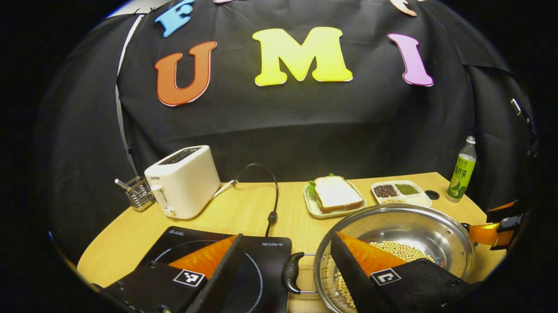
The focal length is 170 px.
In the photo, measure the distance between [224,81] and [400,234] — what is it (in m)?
0.72

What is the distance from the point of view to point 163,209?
358mm

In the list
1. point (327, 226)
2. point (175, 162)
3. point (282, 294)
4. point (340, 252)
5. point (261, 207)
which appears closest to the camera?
point (340, 252)

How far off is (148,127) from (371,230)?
890mm

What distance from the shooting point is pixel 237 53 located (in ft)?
1.71

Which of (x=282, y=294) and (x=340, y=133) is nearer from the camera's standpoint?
(x=282, y=294)

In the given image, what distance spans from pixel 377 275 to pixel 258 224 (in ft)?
1.10

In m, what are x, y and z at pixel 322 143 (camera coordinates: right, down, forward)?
(0.150, -0.052, 0.583)

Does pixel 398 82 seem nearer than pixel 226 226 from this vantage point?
No

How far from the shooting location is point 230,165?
62.9 centimetres

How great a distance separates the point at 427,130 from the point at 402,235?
1.810 feet

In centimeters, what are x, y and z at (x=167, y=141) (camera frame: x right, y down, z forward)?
(-47.5, -7.9, 61.4)

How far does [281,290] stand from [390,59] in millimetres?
810

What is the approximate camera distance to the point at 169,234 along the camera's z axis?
257 mm

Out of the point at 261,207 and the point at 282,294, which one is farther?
the point at 261,207

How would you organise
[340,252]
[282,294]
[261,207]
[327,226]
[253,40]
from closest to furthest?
[340,252]
[282,294]
[327,226]
[261,207]
[253,40]

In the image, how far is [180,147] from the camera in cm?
61.8

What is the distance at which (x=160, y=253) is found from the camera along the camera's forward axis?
20.3 centimetres

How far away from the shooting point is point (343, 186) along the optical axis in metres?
0.40

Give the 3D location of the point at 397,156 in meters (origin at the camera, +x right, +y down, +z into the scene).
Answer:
(0.466, -0.007, 0.556)

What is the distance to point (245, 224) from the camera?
0.36m

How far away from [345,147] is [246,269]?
0.53 meters

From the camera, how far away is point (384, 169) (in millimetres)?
586
